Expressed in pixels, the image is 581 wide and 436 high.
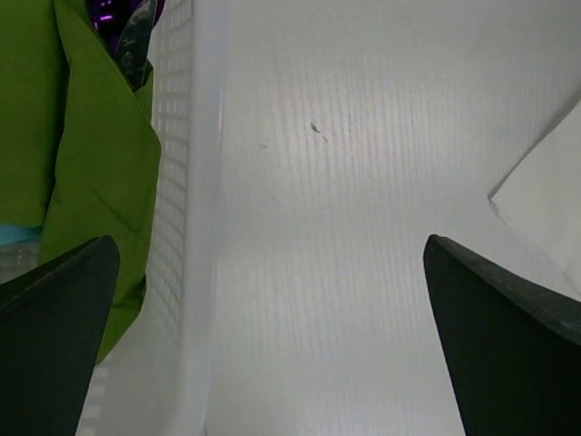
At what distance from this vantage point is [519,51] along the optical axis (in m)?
0.336

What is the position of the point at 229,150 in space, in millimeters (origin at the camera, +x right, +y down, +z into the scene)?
(-37, -41, 316)

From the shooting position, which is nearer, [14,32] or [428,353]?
[14,32]

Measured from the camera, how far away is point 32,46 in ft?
0.796

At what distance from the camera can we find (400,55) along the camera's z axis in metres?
0.322

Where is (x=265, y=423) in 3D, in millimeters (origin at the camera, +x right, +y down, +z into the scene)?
(-17, 136, 359)

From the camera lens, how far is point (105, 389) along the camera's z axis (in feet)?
0.887

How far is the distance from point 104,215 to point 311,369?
17.5 centimetres

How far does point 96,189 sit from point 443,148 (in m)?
0.213

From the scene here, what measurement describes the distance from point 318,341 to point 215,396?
2.97 inches

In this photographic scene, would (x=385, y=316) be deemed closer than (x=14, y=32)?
No

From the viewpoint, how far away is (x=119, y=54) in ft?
0.818

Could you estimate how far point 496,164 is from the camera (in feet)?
1.145

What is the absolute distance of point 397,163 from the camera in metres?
0.337

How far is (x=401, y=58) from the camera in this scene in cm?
32.3

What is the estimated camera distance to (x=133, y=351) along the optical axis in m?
0.286

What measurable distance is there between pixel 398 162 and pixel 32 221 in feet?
0.706

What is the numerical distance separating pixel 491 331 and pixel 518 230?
0.278m

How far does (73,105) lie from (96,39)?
0.033 m

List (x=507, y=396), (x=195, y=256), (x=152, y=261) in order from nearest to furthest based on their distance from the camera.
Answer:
(x=507, y=396), (x=195, y=256), (x=152, y=261)

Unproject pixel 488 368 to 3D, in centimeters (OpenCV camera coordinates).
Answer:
(4.0, 3.0, 10.9)

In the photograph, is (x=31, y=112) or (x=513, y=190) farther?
(x=513, y=190)

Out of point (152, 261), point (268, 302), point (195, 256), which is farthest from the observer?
point (268, 302)
